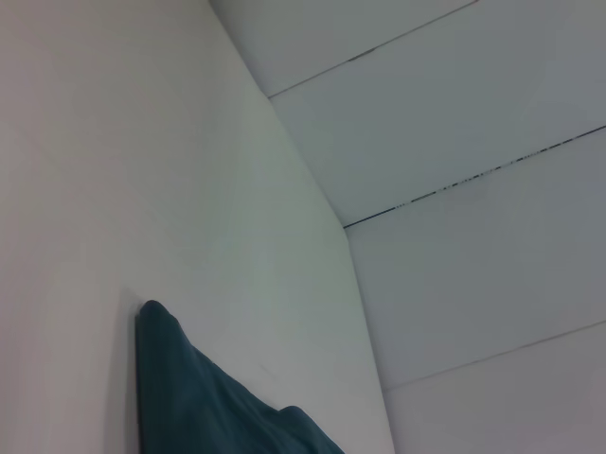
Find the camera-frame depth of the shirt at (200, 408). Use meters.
0.339 m

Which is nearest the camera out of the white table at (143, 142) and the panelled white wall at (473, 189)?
the white table

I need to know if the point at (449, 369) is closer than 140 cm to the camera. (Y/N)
Y

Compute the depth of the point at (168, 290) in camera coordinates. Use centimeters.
40.9 cm

